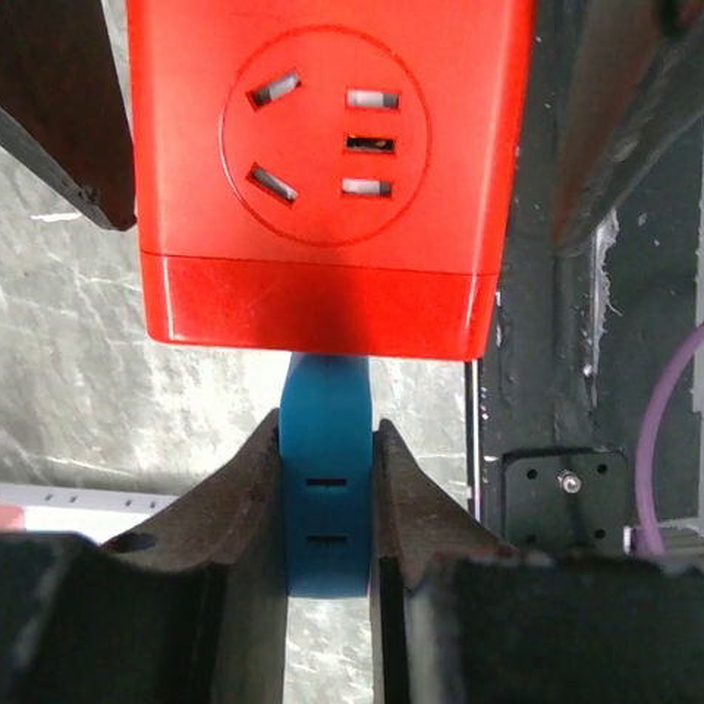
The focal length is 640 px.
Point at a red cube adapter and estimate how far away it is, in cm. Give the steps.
Position in the image: (329, 110)
Endpoints: (137, 179), (511, 179)
Size in pixels = 511 - 137 = 374 px
Actual size ~ 5.8 cm
Depth = focal length * actual size / size in pixels = 640 * 5.8 / 374 = 9.9 cm
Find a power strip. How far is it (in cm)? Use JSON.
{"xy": [88, 512], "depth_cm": 32.6}
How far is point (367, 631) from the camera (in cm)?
38.1
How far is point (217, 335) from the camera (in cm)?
10.7
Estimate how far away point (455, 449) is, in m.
0.358
